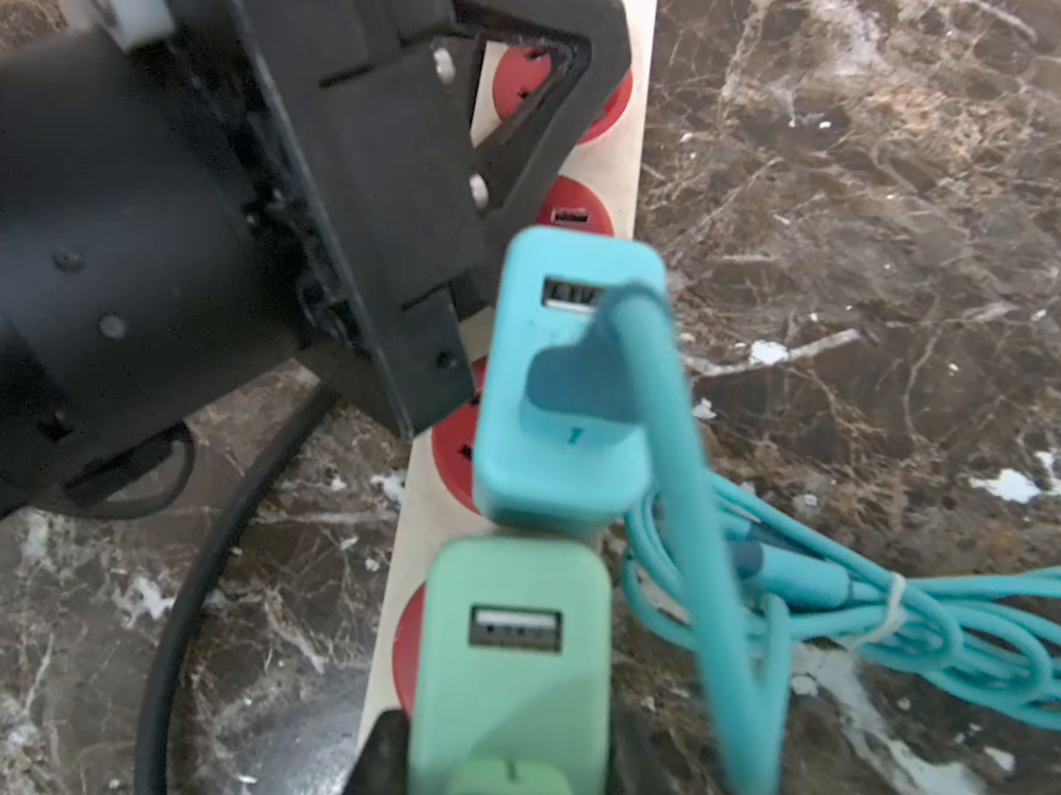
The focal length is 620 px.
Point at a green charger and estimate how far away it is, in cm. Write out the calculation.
Position in the image: (510, 725)
Endpoints: (411, 738), (607, 744)
Span in the image = √((607 - 411)² + (744 - 738)²) = 196 px
Actual span ≈ 2.4 cm
Depth = focal length × actual span / span in the image = 620 × 2.4 / 196 = 7.6 cm
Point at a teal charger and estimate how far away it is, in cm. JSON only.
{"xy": [559, 459], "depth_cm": 8.7}
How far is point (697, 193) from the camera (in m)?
0.183
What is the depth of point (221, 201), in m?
0.088
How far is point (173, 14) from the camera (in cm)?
7.9
